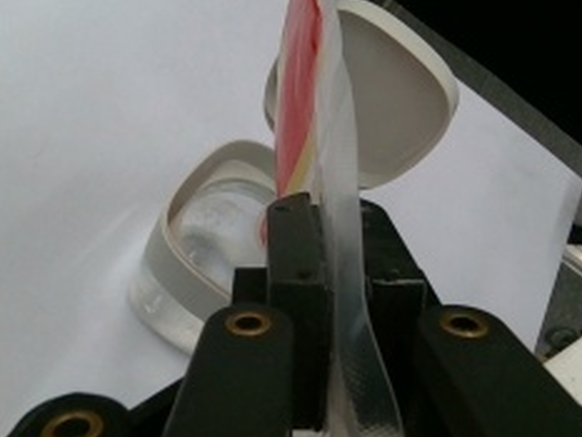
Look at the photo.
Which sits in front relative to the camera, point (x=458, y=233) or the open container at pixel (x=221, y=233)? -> Of point (x=458, y=233) and the open container at pixel (x=221, y=233), the shallower in depth is the open container at pixel (x=221, y=233).
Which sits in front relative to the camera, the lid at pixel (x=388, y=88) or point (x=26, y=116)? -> Of the lid at pixel (x=388, y=88) and point (x=26, y=116), the shallower in depth is the lid at pixel (x=388, y=88).
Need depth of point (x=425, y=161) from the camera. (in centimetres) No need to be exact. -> Seen from the camera, point (x=425, y=161) lies at a depth of 43 cm.
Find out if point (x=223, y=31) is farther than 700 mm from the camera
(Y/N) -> N.
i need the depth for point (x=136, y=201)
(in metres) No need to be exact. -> Along the camera's viewing axis, point (x=136, y=201) is 0.33 m out.
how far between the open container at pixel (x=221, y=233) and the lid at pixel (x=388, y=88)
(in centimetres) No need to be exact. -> A straight line from the open container at pixel (x=221, y=233) to the lid at pixel (x=388, y=88) would be 15 cm long.
